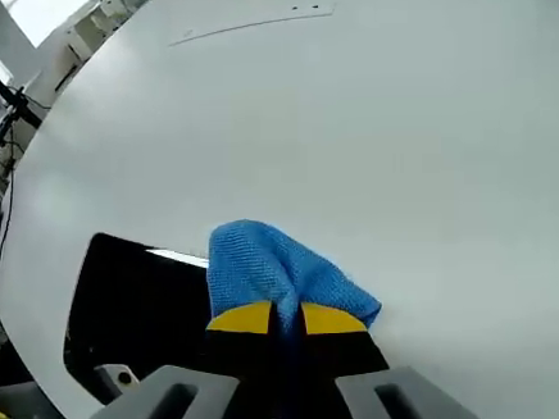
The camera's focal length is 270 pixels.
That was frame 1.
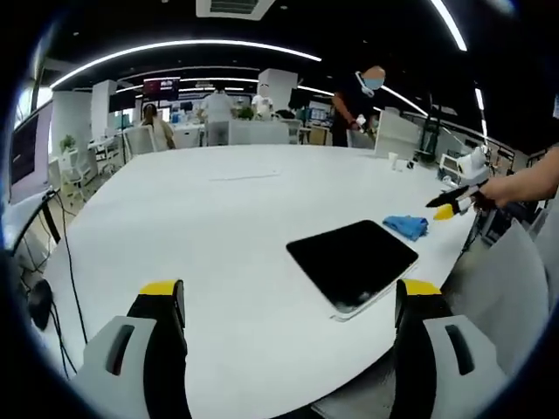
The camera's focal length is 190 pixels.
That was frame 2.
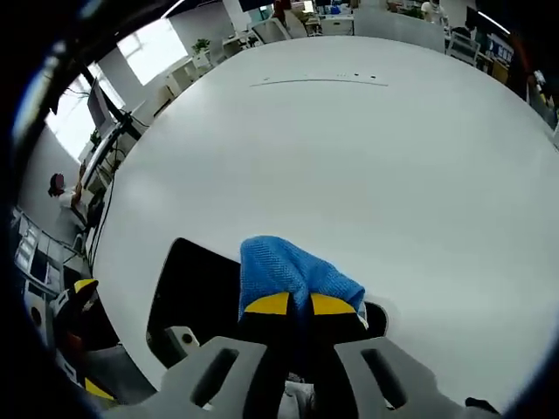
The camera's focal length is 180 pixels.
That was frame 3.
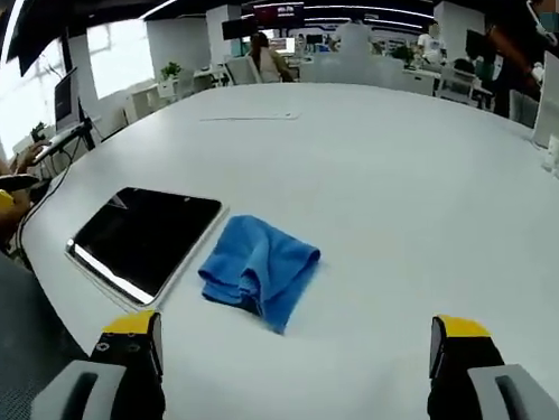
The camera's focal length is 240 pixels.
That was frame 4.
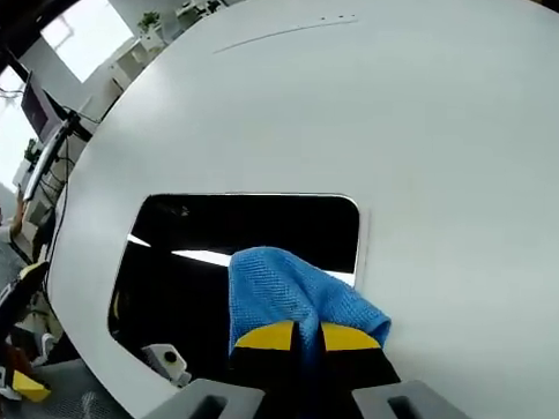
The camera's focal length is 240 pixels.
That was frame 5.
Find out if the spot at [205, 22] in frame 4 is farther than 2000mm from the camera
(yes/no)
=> yes
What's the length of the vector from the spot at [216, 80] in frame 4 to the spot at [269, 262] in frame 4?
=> 4413mm
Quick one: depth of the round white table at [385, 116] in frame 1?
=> 206mm
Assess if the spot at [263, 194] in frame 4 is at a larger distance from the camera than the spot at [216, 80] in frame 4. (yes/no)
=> no
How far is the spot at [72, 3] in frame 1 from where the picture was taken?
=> 2379mm
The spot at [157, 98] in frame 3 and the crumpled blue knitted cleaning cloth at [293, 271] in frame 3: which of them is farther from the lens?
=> the spot at [157, 98] in frame 3
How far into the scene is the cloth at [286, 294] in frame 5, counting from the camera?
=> 109mm
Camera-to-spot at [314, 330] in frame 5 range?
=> 99mm
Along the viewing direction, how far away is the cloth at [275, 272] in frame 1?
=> 112mm
